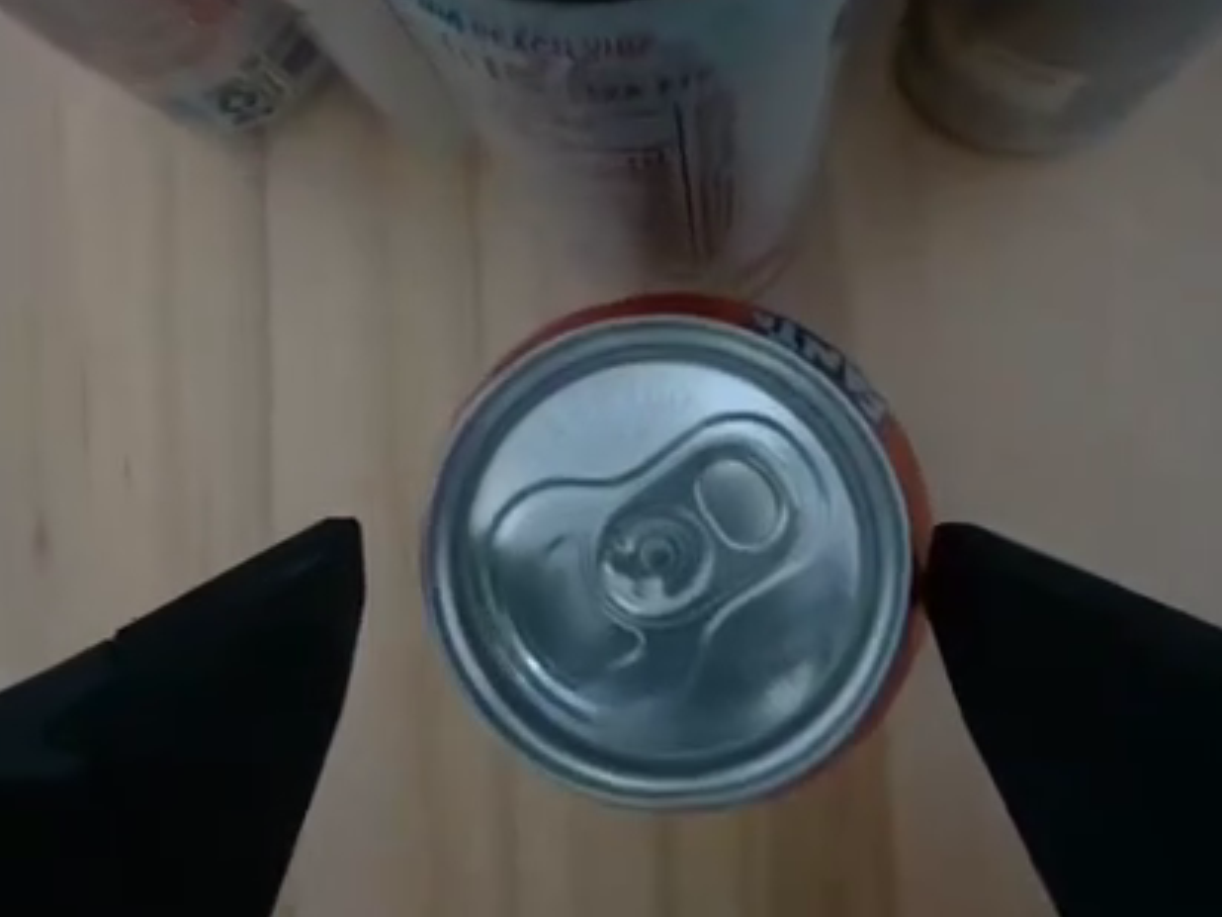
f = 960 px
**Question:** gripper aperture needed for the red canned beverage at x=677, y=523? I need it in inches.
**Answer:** 2.0 in

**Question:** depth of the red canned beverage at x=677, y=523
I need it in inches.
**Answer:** 3.9 in

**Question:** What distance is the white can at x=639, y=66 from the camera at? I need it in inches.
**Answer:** 3.4 in

